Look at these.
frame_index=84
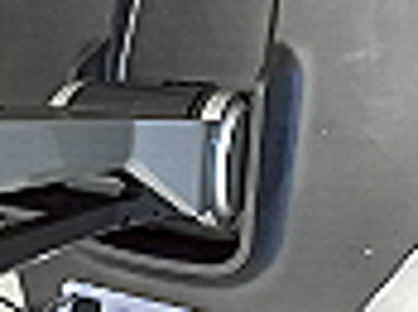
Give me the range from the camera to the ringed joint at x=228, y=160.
roughly 34.8 centimeters
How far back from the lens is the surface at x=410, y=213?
roughly 35.3 centimeters
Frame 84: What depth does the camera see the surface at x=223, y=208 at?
roughly 35.7 centimeters
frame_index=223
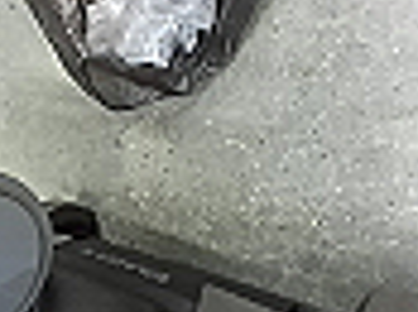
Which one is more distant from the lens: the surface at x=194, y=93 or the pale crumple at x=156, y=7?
the surface at x=194, y=93
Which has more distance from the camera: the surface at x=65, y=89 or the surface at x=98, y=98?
the surface at x=65, y=89
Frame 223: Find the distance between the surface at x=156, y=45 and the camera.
roughly 55.9 centimeters
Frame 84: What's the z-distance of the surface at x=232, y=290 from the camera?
roughly 41.1 centimeters
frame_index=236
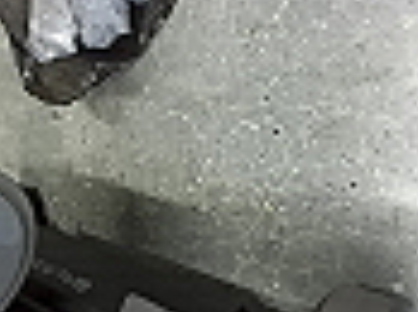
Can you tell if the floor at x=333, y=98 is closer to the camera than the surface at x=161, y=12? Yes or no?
yes
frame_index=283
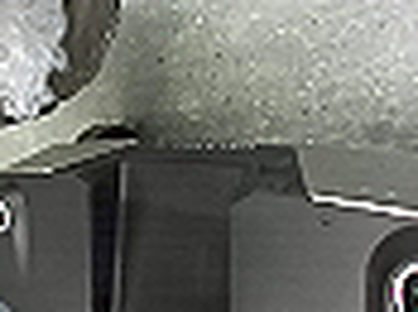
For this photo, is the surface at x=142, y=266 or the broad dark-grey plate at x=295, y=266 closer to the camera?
the broad dark-grey plate at x=295, y=266
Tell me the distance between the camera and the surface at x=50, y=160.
roughly 60.1 centimeters
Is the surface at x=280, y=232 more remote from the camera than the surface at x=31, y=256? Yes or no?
no
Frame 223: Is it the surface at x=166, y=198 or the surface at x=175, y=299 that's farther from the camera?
the surface at x=166, y=198
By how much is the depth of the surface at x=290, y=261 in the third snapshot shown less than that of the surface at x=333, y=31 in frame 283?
8.6 centimeters
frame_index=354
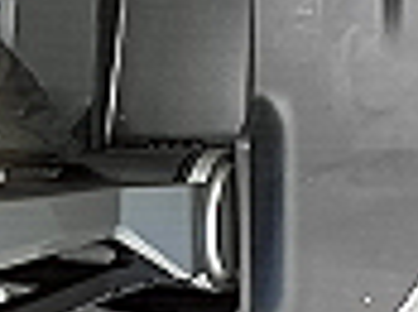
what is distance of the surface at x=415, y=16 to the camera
roughly 35.9 centimeters
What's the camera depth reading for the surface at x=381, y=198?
roughly 36.4 centimeters
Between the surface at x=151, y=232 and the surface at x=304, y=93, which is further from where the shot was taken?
the surface at x=304, y=93
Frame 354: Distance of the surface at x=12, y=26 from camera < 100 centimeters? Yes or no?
yes
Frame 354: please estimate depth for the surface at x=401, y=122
roughly 36.2 centimeters
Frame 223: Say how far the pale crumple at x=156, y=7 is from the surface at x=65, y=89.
roughly 38.4 centimeters
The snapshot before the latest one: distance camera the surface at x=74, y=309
roughly 53.9 centimeters
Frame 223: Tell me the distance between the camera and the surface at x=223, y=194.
roughly 62.8 centimeters
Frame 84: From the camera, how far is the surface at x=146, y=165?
roughly 28.9 centimeters
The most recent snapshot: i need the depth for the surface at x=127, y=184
roughly 31.0 centimeters
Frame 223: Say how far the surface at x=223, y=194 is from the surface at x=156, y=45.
roughly 22.6 centimeters
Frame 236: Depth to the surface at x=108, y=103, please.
roughly 59.5 centimeters
